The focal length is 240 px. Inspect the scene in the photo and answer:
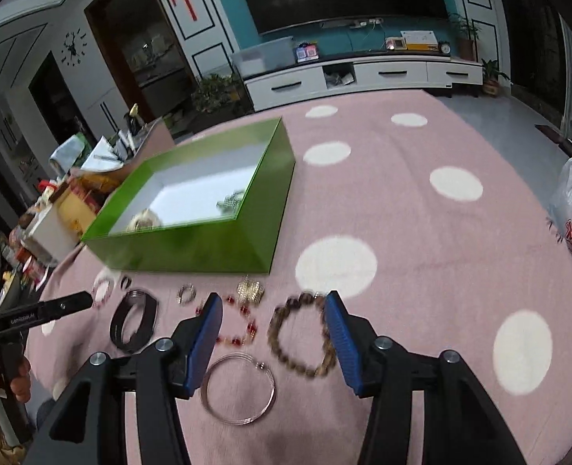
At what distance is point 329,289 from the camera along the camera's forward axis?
19.4cm

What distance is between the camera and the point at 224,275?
235 mm

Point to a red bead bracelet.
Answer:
(240, 323)

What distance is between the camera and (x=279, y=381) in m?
0.151

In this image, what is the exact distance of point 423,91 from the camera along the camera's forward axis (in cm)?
45.2

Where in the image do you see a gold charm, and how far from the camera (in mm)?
(250, 289), 200 mm

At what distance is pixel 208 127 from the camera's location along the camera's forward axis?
1.700 meters

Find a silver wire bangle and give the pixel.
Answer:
(238, 389)

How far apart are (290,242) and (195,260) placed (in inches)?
3.78

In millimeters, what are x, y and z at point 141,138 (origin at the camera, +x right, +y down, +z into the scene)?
(-391, -260, 536)

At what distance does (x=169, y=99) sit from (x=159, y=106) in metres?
0.276

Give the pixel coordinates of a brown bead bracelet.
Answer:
(302, 340)

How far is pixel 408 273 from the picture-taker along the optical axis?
182mm

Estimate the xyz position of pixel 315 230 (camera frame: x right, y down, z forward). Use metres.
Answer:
(0.030, -0.002, 0.245)

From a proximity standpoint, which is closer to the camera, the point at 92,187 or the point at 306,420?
the point at 306,420

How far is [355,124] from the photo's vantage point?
0.396 m

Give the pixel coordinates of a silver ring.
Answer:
[187,294]

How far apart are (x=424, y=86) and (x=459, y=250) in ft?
6.336

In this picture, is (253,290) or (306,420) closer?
(306,420)

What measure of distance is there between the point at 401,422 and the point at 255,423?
0.136 meters

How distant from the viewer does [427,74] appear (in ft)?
4.351

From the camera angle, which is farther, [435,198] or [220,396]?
[435,198]
